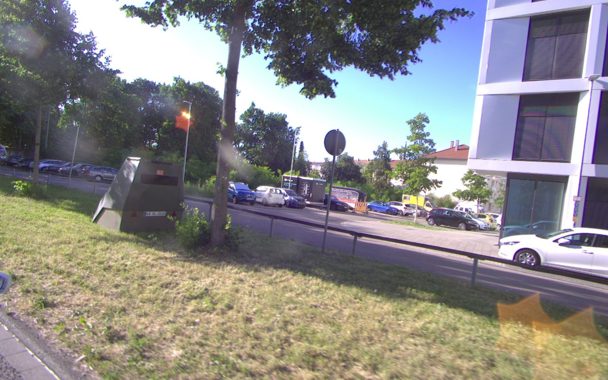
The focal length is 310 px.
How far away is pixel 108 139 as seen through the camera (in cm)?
5683

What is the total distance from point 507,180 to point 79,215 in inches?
652

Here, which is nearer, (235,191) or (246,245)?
(246,245)

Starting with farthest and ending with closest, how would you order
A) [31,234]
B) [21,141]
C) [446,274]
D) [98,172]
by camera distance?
[21,141] → [98,172] → [446,274] → [31,234]

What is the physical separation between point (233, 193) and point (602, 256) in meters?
19.9

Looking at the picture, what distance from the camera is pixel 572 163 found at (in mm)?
12950

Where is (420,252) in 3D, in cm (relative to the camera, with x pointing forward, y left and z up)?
(1068, -393, -179)

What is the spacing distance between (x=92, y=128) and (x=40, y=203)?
2345 inches

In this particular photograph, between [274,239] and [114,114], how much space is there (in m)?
66.4

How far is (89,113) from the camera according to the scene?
6128 centimetres

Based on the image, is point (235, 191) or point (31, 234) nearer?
point (31, 234)

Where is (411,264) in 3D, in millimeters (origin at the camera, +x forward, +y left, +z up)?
(8094, -2755, -1639)

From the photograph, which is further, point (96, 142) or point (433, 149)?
point (96, 142)

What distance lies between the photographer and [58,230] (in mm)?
6393

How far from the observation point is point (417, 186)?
20184 millimetres

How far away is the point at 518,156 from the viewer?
14.2 m

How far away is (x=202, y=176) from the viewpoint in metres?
38.1

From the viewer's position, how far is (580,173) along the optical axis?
12.7m

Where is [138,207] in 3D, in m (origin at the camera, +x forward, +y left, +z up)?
(7.08, 3.77, -0.19)

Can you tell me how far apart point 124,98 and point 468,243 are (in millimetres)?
63671

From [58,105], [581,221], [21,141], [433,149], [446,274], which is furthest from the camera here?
[21,141]

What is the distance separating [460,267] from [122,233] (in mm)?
8726

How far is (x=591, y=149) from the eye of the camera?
1267 cm
